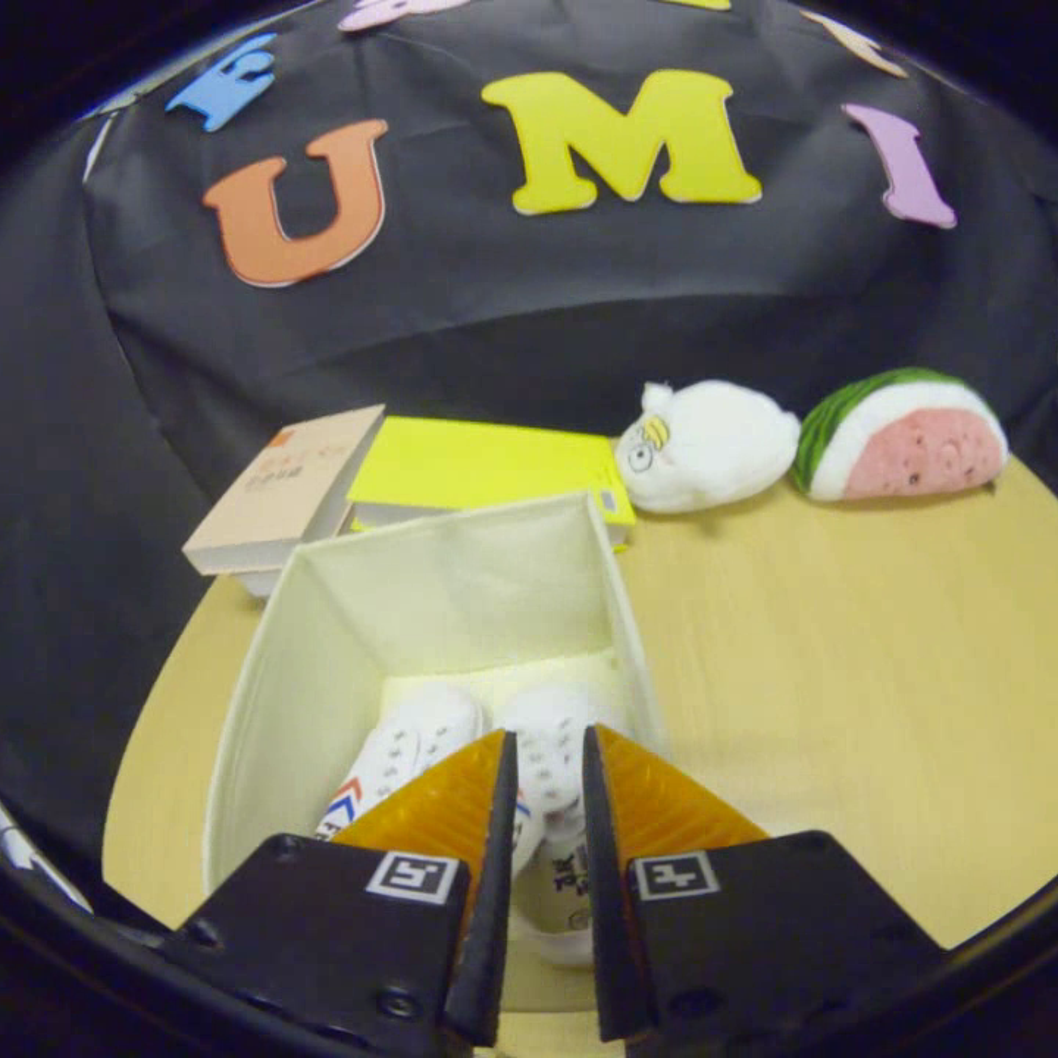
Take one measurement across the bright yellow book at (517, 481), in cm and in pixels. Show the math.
Physical size ≈ 26.4 cm
Edge pixels: (359, 471), (623, 489)
Apparent size = √((623 - 359)² + (489 - 471)²) = 265 px
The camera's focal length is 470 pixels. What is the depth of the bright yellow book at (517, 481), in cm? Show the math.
Distance = focal length · physical size / apparent size = 470 · 26.4 / 265 = 46.8 cm
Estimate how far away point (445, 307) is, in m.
0.571
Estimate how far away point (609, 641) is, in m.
0.354
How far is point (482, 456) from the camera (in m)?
0.476
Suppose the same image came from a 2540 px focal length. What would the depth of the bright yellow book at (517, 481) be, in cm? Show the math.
Distance = focal length · physical size / apparent size = 2540 · 26.4 / 265 = 253.0 cm
